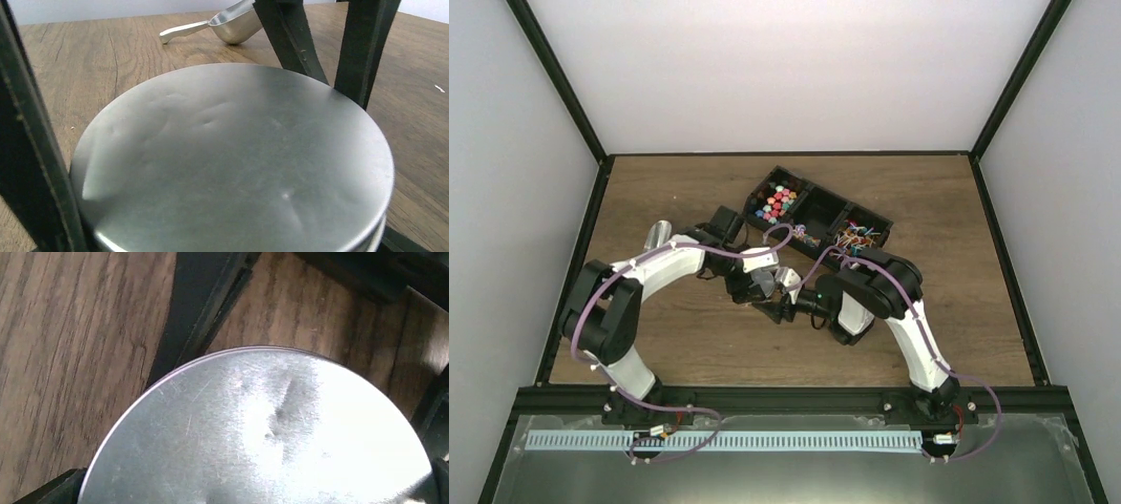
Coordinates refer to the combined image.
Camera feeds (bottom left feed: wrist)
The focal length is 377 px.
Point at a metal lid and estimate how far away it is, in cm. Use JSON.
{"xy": [256, 472], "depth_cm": 8.2}
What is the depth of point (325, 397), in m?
0.086
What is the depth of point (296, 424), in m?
0.085
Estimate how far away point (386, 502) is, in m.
0.084
